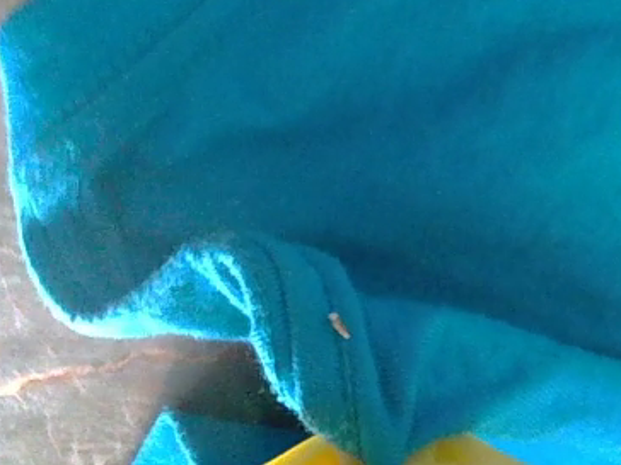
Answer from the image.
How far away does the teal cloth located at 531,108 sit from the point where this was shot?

The depth of the teal cloth located at 531,108 is 120 mm.

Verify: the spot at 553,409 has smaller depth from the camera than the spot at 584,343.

yep

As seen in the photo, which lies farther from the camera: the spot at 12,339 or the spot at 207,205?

For the spot at 12,339 versus the spot at 207,205, the deeper object is the spot at 12,339.

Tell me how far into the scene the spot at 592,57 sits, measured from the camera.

In camera coordinates, the spot at 592,57 has a depth of 114 mm.

